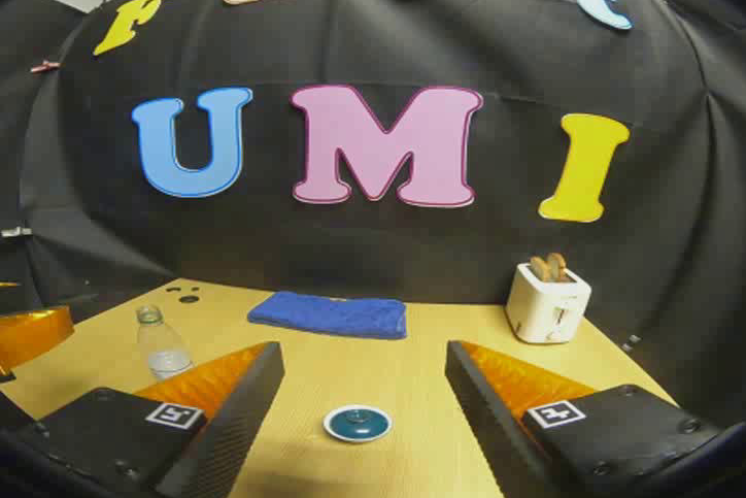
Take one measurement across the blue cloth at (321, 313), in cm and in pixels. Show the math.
Real span ≈ 34.9 cm
Opposite edges: (253, 309), (405, 320)
Span in pixels = √((405 − 253)² + (320 − 309)²) = 152 px
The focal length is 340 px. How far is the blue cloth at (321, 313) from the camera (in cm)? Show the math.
Depth = focal length × real span / span in pixels = 340 × 34.9 / 152 = 78.1 cm
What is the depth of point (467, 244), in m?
0.701
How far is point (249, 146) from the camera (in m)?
0.680
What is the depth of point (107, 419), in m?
0.063
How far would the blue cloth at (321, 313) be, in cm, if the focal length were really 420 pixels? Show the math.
Depth = focal length × real span / span in pixels = 420 × 34.9 / 152 = 96.4 cm
